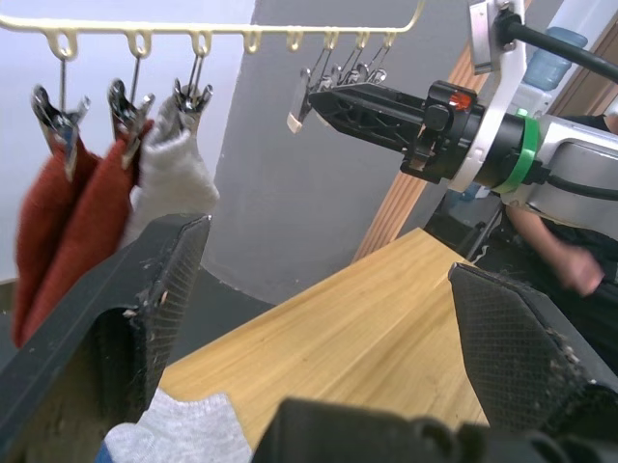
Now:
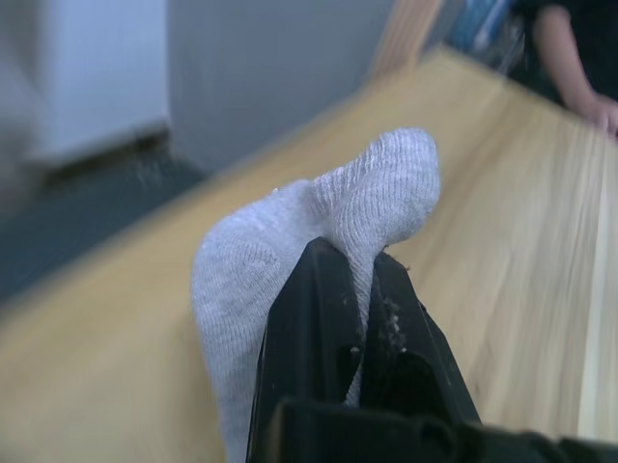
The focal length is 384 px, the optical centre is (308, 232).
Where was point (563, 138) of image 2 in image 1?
hidden
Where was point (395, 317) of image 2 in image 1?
on the gripper
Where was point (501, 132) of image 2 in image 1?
[451, 303]
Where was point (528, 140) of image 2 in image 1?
hidden
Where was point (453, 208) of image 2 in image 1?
[402, 357]
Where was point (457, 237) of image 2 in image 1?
[400, 379]
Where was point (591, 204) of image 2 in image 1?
hidden
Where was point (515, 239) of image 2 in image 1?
[440, 386]
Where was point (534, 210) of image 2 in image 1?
[460, 367]
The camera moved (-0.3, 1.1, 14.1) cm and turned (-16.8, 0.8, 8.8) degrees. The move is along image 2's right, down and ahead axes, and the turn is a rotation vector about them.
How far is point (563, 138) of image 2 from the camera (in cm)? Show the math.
Same point in image 1: hidden, so can't triangulate
Depth ~ 36.4 cm
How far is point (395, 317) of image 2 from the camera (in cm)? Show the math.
Same point in image 1: it moves with the camera, so can't triangulate
Depth ~ 6.6 cm
